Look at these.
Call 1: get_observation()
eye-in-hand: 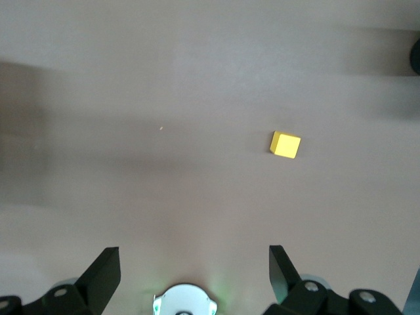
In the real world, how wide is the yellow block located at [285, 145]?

65 millimeters.

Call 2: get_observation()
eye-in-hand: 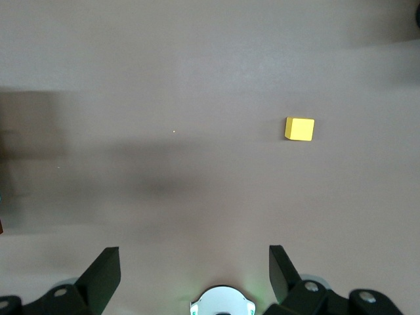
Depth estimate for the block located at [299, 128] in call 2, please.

574 millimeters.

